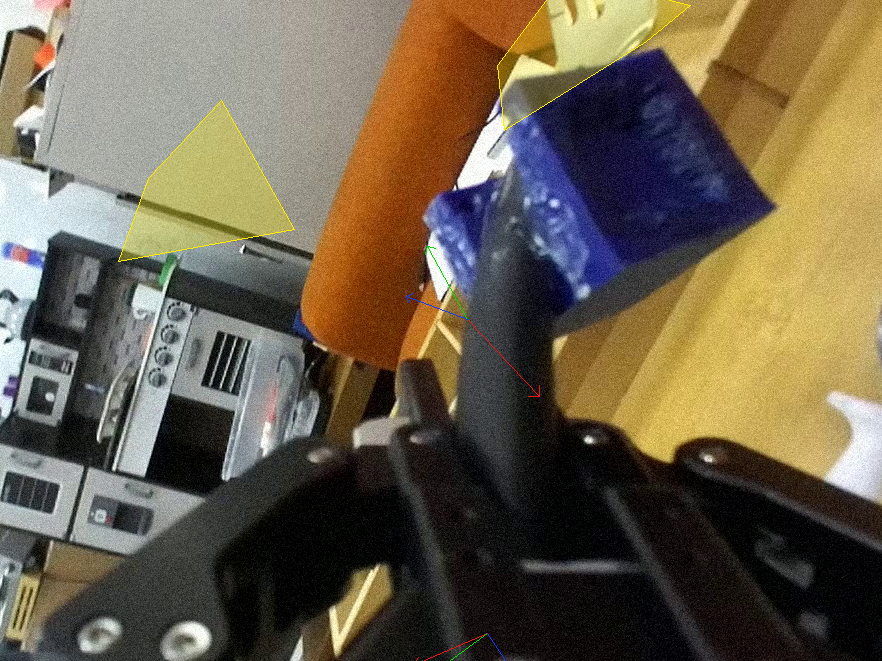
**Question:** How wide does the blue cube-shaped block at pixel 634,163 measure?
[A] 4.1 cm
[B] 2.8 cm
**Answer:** [A]

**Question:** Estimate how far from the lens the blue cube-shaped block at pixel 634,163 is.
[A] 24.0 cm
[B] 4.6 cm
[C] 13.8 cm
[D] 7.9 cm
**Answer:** [C]

